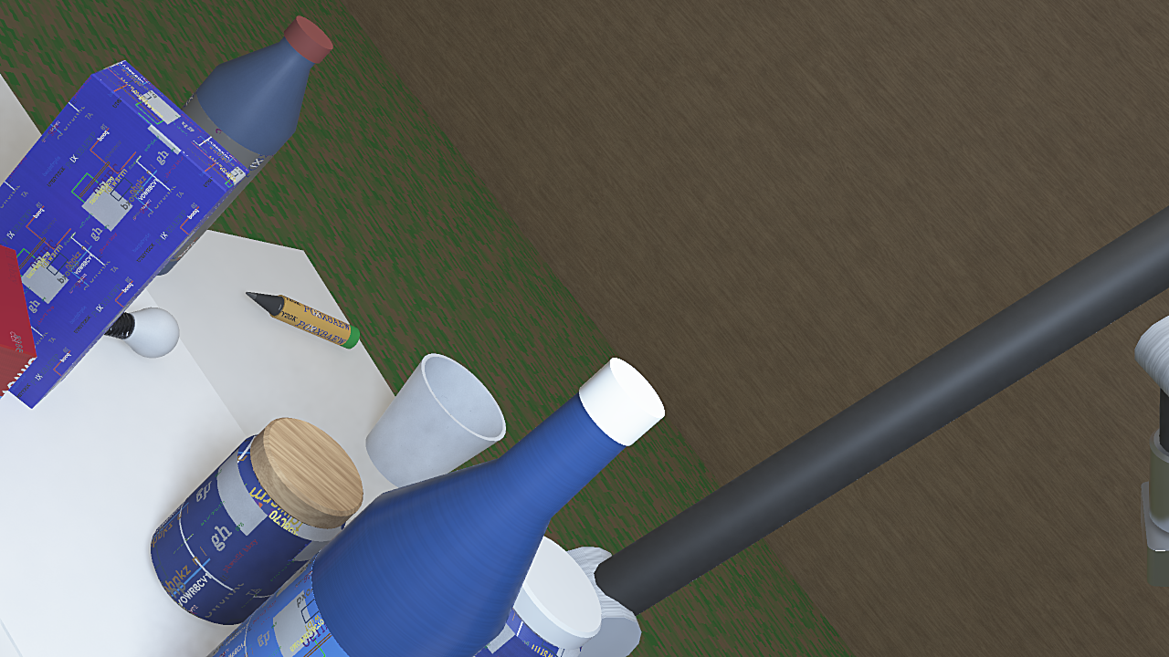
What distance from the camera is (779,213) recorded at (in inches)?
147.18

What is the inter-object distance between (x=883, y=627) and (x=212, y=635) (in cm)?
322.6

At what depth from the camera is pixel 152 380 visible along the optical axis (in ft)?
2.543

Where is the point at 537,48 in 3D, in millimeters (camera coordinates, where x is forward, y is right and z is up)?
(4061, -155, 922)

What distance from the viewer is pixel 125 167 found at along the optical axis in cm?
62.1

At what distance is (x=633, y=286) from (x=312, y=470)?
10.830 feet

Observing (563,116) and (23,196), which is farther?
(563,116)

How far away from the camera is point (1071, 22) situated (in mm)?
3410

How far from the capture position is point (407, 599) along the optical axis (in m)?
0.475

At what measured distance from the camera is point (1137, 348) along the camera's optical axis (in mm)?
889

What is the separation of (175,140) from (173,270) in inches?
11.27

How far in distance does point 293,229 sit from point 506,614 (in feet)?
7.979

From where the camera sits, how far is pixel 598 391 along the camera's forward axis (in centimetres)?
46.8

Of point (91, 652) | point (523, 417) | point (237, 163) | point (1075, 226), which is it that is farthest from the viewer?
point (1075, 226)

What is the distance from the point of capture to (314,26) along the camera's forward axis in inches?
32.13

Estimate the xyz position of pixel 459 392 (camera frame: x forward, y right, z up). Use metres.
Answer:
(0.947, -0.096, -0.049)

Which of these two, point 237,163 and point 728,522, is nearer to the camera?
point 237,163

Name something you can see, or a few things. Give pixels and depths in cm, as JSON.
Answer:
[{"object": "cup", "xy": [428, 429], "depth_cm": 87.8}, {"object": "box", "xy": [104, 213], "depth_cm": 63.0}]
